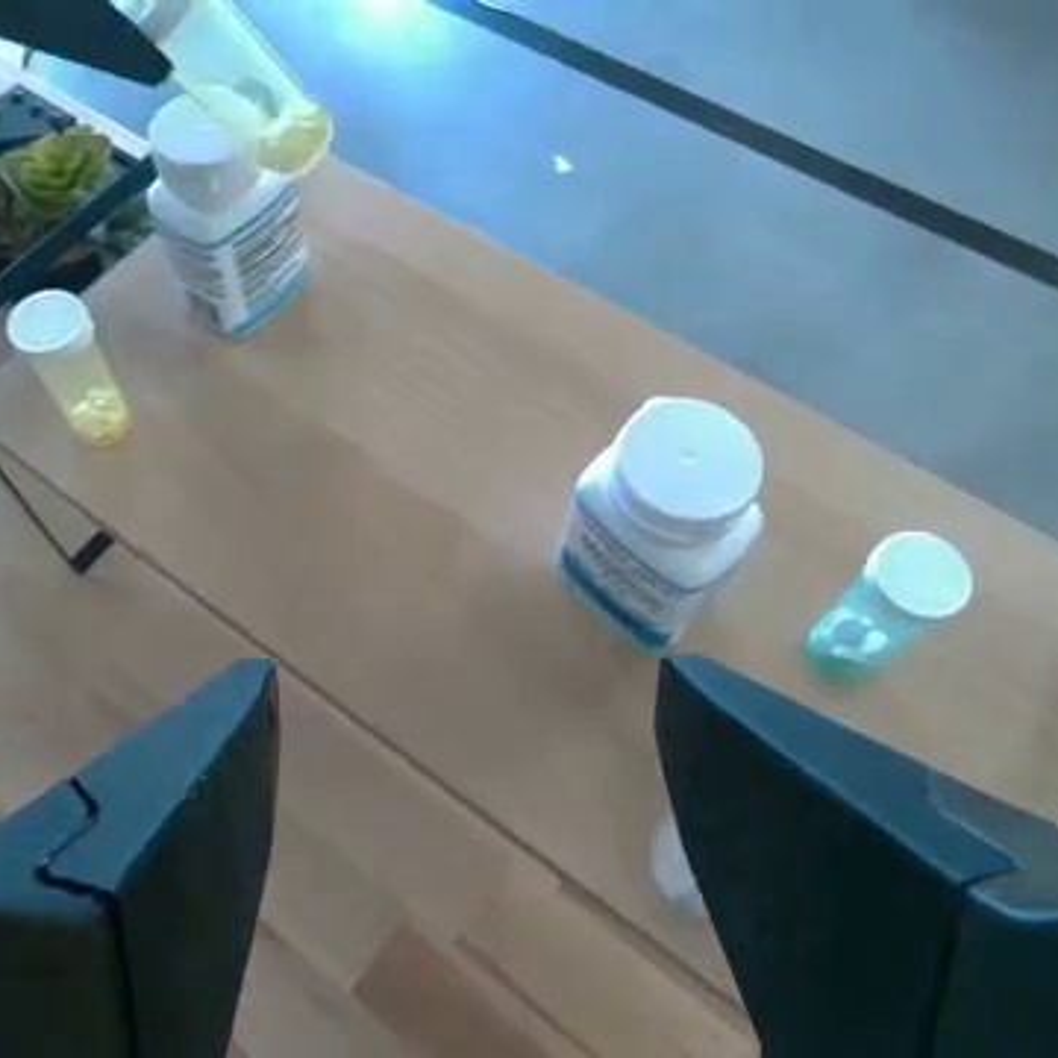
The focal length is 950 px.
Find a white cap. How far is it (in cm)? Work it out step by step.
Position in the image: (207, 171)
Opposite edges: (153, 116), (234, 197)
Apparent span = sqrt((234 - 153)^2 + (197 - 116)^2) = 115 px
Real span ≈ 3.9 cm
Distance = focal length * real span / apparent span = 950 * 3.9 / 115 = 32.2 cm
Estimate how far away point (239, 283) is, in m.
0.361
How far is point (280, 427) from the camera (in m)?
0.367
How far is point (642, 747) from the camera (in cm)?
30.3
